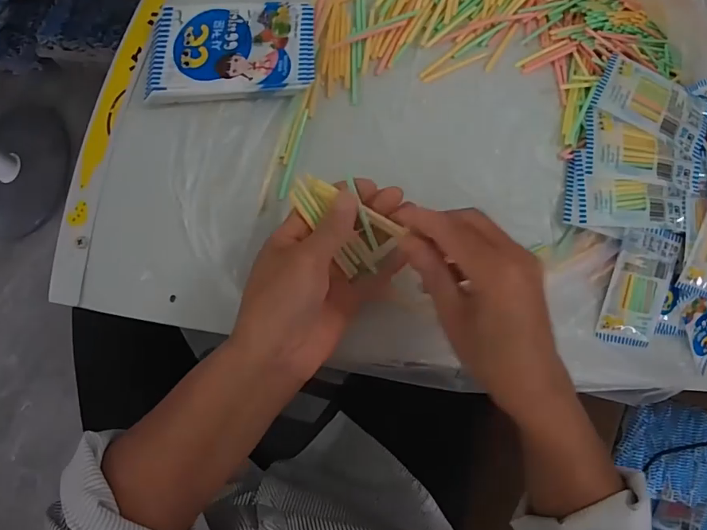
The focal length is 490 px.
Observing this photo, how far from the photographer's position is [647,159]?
1.105ft

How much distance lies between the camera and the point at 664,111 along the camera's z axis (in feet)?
1.104

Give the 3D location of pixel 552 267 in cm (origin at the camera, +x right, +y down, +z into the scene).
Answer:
(14.8, 0.1, 34.5)

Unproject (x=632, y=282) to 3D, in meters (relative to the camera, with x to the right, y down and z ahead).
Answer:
(0.222, 0.012, 0.346)

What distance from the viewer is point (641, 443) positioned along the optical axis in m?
0.466

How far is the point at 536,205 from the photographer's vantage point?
0.347m

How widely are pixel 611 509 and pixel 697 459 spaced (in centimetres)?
38.4

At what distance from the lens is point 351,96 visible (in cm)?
32.5

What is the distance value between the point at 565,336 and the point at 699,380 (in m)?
0.180

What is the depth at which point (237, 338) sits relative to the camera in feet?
0.788

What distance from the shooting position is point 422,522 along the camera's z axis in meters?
0.421

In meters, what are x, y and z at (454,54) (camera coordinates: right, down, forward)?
(0.070, -0.162, 0.343)

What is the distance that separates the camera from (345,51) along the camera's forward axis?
32.4 cm

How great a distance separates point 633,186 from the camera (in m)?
0.340
